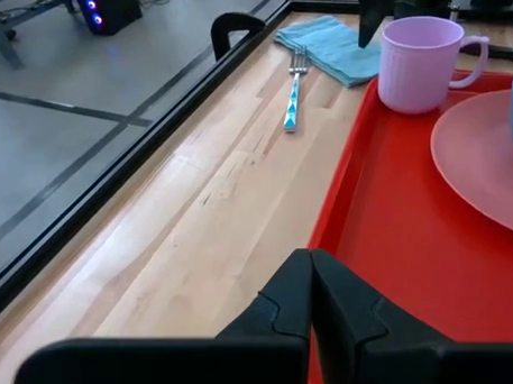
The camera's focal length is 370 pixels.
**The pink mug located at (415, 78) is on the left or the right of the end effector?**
Right.

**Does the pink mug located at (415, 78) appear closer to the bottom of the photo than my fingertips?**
No.

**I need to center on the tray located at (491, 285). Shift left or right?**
Right.

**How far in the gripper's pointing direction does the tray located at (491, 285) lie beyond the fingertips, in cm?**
15.4 centimeters.

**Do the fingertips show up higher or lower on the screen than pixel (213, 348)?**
Higher.

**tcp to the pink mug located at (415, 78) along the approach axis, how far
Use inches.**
13.4 inches.

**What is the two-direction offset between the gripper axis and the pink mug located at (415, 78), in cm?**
Right 14.3 centimeters, up 5.1 centimeters.

